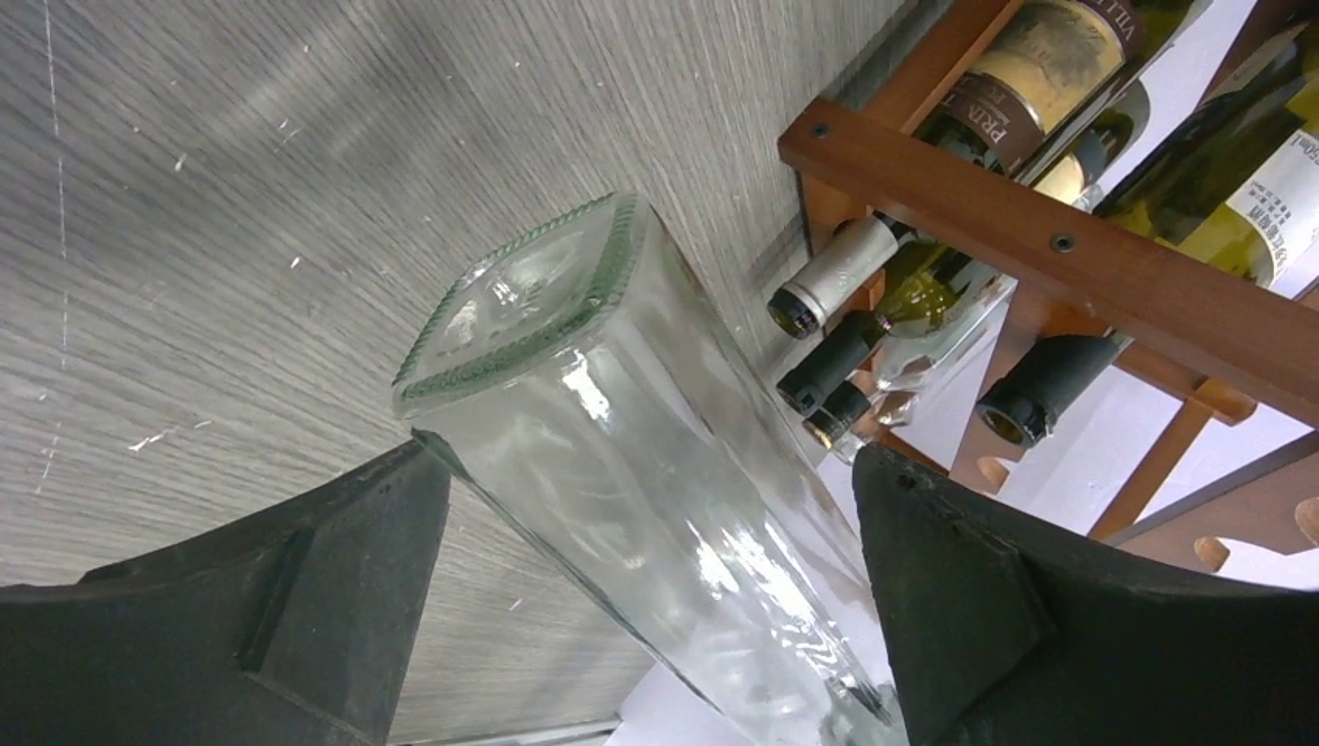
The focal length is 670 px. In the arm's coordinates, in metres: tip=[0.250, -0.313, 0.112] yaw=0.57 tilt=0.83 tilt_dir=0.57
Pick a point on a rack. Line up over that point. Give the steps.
Rack: pixel (1224, 353)
Where the gripper would land: (401, 266)
Offset right in the image ≈ 0.173 m
Offset up in the image ≈ -0.035 m
Image right, in the arm's axes = (cos(yaw), sin(yaw)) = (cos(0.57), sin(0.57)) = (0.842, 0.540)
Image up, in the arm's axes = (-sin(yaw), cos(yaw)) = (-0.540, 0.842)
Move = offset right × image right + offset up × image up = 0.173 × (0.842, 0.540) + (-0.035) × (-0.540, 0.842) = (0.165, 0.064) m
Target = tip + move = (0.250, -0.313) + (0.165, 0.064) = (0.415, -0.249) m
Distance to move = √(0.165² + 0.064²) = 0.177 m
Lined up before moving (within 0.02 m)? 0.177 ≥ 0.02, so no
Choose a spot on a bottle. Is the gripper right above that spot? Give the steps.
Bottle: pixel (1215, 198)
Where the gripper would land: (401, 266)
Offset right in the image ≈ 0.273 m
Offset up in the image ≈ -0.037 m (measured in the arm's xy plane; from this camera angle, the point appears above the landing spot)
Image right, in the arm's axes = (cos(yaw), sin(yaw)) = (cos(0.57), sin(0.57)) = (0.842, 0.540)
Image up, in the arm's axes = (-sin(yaw), cos(yaw)) = (-0.540, 0.842)
Move = offset right × image right + offset up × image up = 0.273 × (0.842, 0.540) + (-0.037) × (-0.540, 0.842) = (0.250, 0.116) m
Target = tip + move = (0.250, -0.313) + (0.250, 0.116) = (0.500, -0.197) m
Distance to move = √(0.250² + 0.116²) = 0.276 m
Lined up (within 0.02 m)? 0.276 ≥ 0.02, so no
